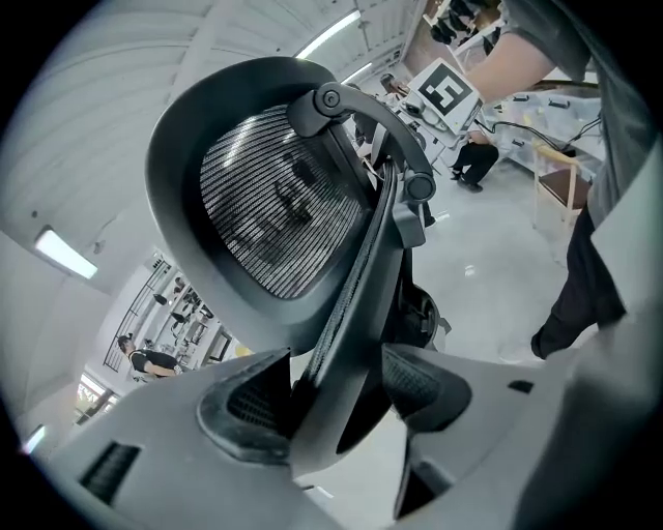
> In this picture, how far from the camera is pixel <192, 299>? Reply in plain English.
About 2.42 metres.
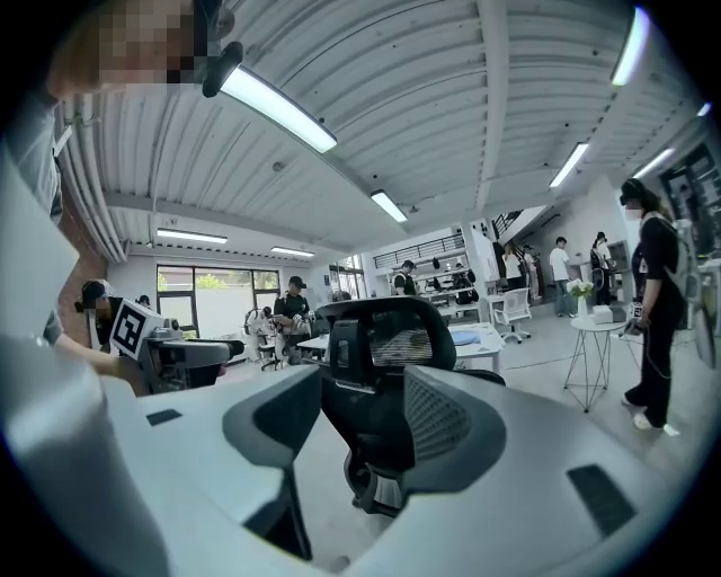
> In this picture, how far from the camera is pixel <366, 138>? Reply in plain English.
About 1.56 metres.
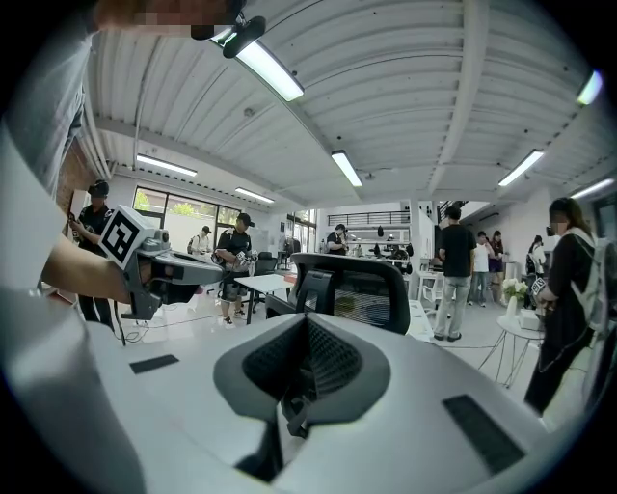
> In this picture, how far from the camera is pixel <217, 233>? Reply in plain English.
About 4.58 metres.
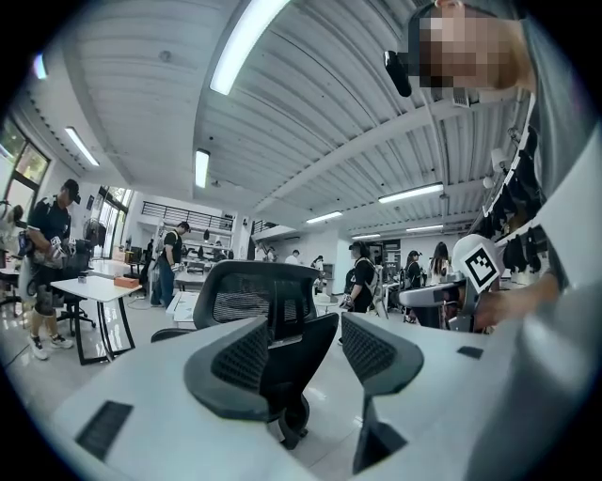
> In this picture, how far from the camera is pixel <418, 162>? Reply in plain English.
About 1.77 metres.
